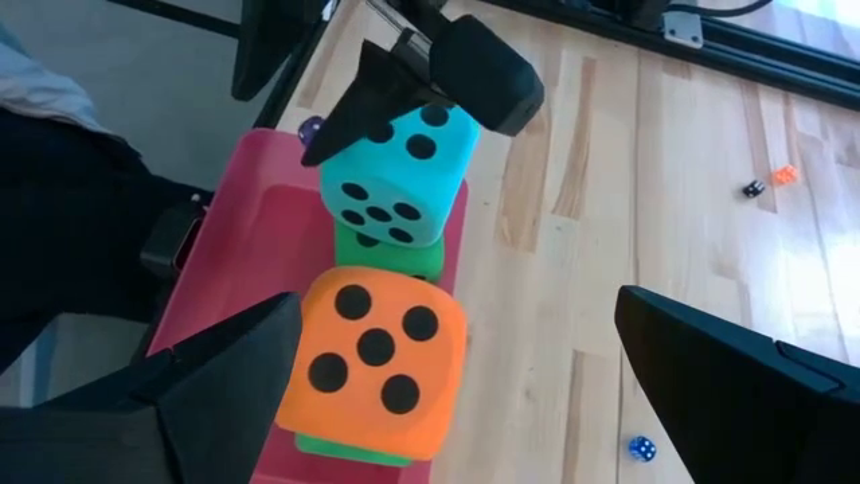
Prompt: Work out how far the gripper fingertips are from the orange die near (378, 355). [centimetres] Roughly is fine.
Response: 10cm

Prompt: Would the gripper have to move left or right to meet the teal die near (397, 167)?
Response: left

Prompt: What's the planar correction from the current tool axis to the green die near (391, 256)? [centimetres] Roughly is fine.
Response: left 4cm / down 6cm

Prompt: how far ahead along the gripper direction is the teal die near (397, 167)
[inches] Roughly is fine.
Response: 6in

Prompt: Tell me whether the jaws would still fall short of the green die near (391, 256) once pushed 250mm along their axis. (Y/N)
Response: N

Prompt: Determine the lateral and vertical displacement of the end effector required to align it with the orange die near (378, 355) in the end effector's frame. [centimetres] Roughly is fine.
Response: left 3cm / down 6cm

